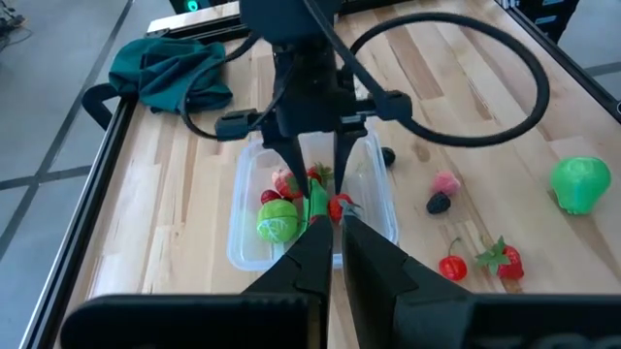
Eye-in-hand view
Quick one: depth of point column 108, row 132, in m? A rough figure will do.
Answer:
0.57m
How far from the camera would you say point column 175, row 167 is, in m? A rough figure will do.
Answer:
0.50m
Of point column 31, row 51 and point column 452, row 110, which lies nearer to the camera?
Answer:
point column 452, row 110
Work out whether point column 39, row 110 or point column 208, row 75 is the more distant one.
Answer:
point column 39, row 110
